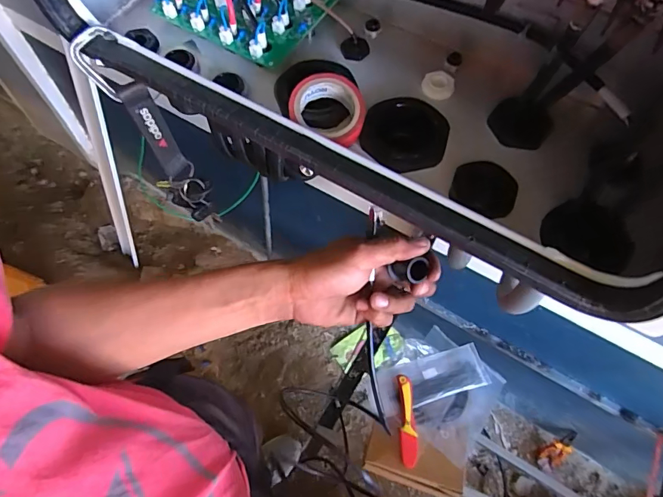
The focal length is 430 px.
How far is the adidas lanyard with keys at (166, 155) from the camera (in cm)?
39.7
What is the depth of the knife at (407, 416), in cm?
92.1
